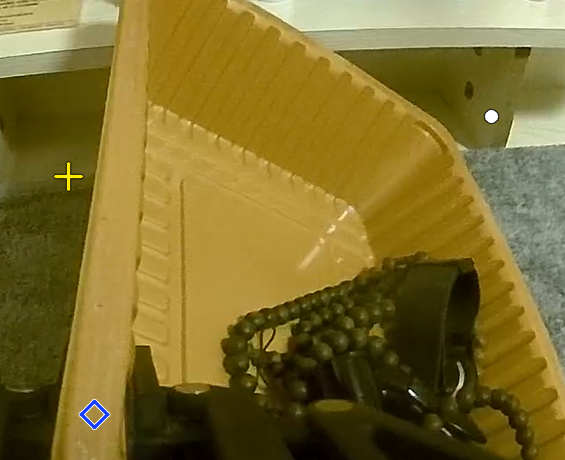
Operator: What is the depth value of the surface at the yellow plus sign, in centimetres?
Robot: around 38.7 centimeters
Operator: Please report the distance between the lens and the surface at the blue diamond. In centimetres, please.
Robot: around 10.1 centimeters
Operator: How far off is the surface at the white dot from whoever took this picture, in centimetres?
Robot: around 42.3 centimeters
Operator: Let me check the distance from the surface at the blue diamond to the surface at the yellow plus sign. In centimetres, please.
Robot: around 31.1 centimeters
